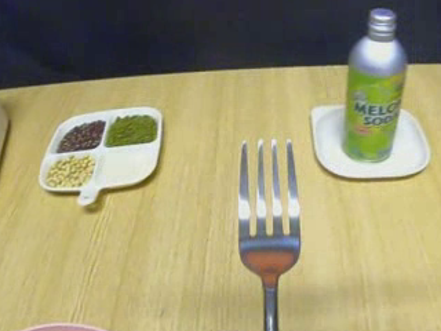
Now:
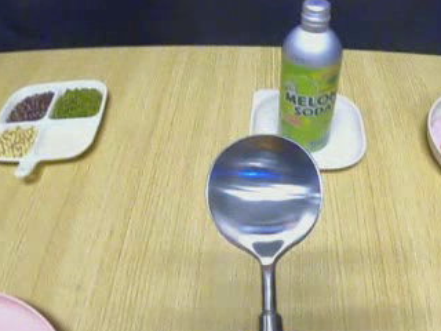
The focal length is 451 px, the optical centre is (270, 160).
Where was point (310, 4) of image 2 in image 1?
[377, 15]
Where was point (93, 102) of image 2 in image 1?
[148, 128]
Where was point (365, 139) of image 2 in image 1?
[427, 145]
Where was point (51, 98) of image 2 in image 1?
[103, 126]
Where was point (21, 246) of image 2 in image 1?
[94, 274]
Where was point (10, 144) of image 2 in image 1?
[65, 174]
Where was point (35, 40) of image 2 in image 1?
[68, 72]
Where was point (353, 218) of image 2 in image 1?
[429, 220]
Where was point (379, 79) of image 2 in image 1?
[426, 88]
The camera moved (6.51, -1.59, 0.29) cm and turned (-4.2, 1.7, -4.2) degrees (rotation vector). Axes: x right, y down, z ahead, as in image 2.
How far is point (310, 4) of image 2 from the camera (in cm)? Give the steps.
In image 1: (377, 15)
Lens distortion: too large to triangulate
Estimated depth: about 39.5 cm
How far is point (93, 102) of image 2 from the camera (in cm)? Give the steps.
In image 1: (148, 128)
Lens distortion: too large to triangulate
Estimated depth: about 57.5 cm
